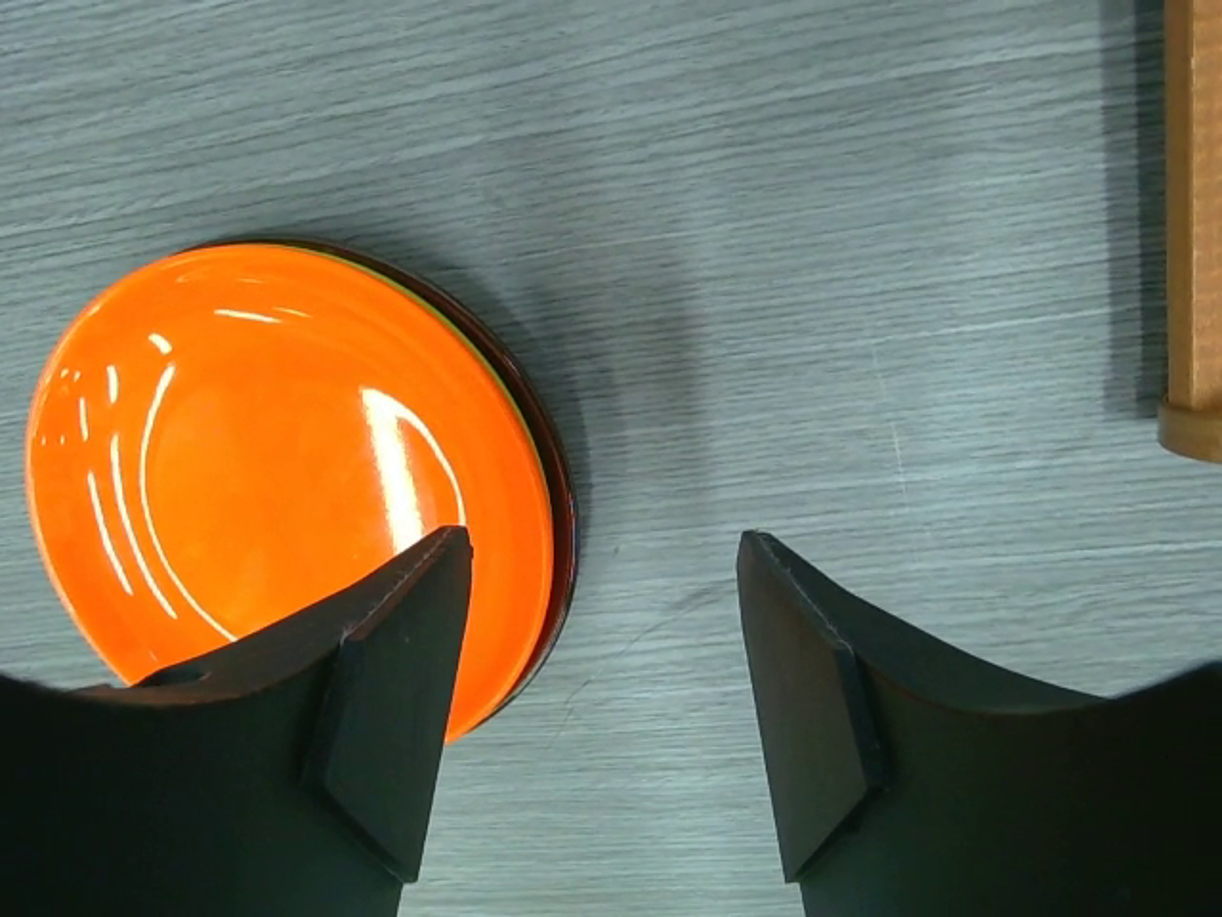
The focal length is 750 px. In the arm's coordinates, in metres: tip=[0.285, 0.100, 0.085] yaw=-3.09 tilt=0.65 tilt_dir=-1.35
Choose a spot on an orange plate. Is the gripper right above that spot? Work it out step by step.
Orange plate: pixel (260, 419)
Where the gripper would land: (636, 463)
Error right in the image ≈ -0.104 m
Error up in the image ≈ 0.012 m
Image right, in the arm's axes = (cos(yaw), sin(yaw)) = (cos(-3.09), sin(-3.09)) = (-0.999, -0.052)
Image up, in the arm's axes = (-sin(yaw), cos(yaw)) = (0.052, -0.999)
Move = error right * image right + error up * image up = -0.104 * (-0.999, -0.052) + 0.012 * (0.052, -0.999) = (0.105, -0.007) m
Target = tip + move = (0.285, 0.100) + (0.105, -0.007) = (0.390, 0.093) m
Length of the move = sqrt(0.105^2 + (-0.007)^2) = 0.105 m
Lined up (within 0.02 m)? 0.105 >= 0.02, so no
